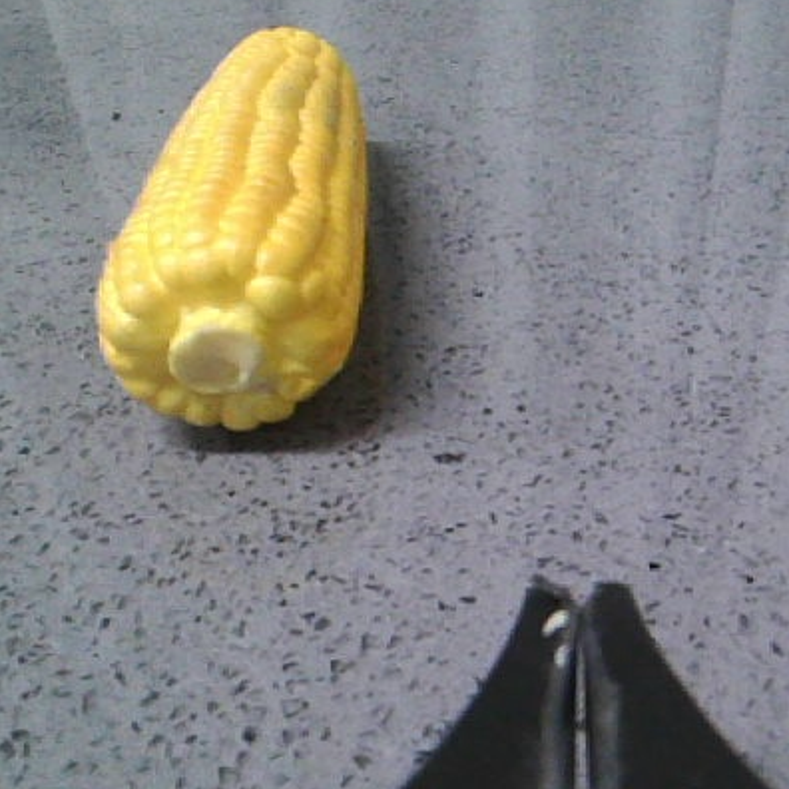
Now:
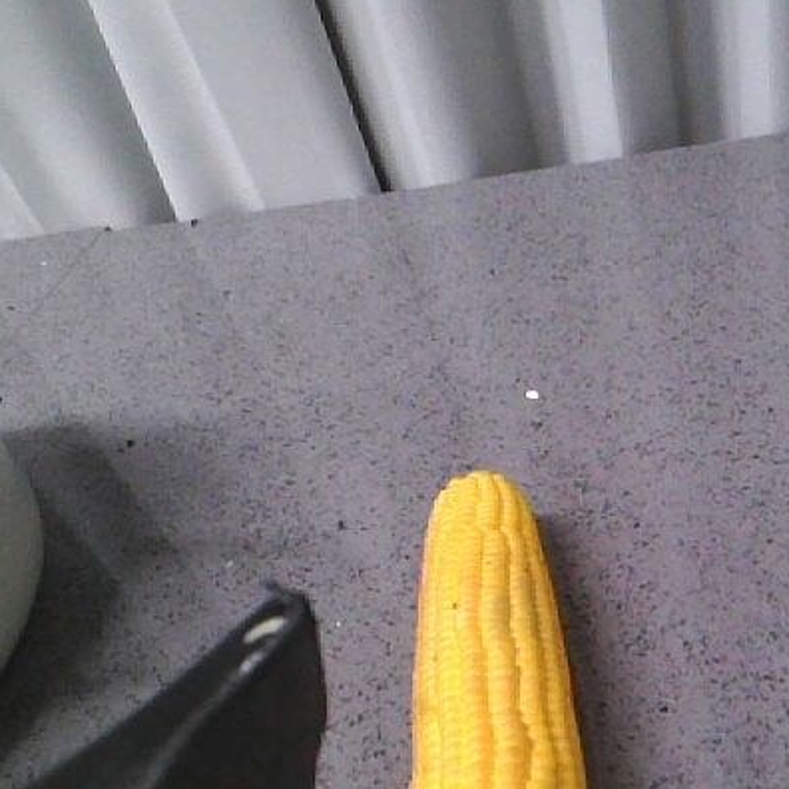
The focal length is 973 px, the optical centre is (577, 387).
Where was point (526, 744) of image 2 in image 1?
[289, 187]
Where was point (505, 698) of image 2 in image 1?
[271, 146]
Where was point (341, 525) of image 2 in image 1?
[116, 116]
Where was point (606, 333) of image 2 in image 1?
[484, 31]
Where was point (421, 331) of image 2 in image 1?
[267, 2]
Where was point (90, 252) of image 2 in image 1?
out of view
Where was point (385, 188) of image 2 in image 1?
out of view
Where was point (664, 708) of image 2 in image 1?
[479, 291]
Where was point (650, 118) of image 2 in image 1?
out of view
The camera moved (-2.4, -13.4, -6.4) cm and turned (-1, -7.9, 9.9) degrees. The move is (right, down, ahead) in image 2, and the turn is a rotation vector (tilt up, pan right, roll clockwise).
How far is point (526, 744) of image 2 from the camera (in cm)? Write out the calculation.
Match in image 1: (289, 187)
Lens distortion: small
Corrected for the turn = (289, 187) rotated by (1, 7.9, -9.9) degrees = (398, 216)
Shift in y = 216 - 744 = -528 px
Pixels from centre = 216 - 387 = -171 px
Depth = (focal length × move down - pixels from centre × move ahead) / shift = (973 × (-13.4) - (-171) × (-6.4)) / (-528) = (-13038.2 - 1094.4) / (-528) = -14132.6 / (-528) = 26.8 cm
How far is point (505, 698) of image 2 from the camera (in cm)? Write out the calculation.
Match in image 1: (271, 146)
Lens distortion: small
Corrected for the turn = (271, 146) rotated by (1, 7.9, -9.9) degrees = (375, 180)
Shift in y = 180 - 698 = -518 px
Pixels from centre = 180 - 387 = -207 px
Depth = (focal length × move down - pixels from centre × move ahead) / shift = (973 × (-13.4) - (-207) × (-6.4)) / (-518) = (-13038.2 - 1324.8) / (-518) = -14363 / (-518) = 27.7 cm
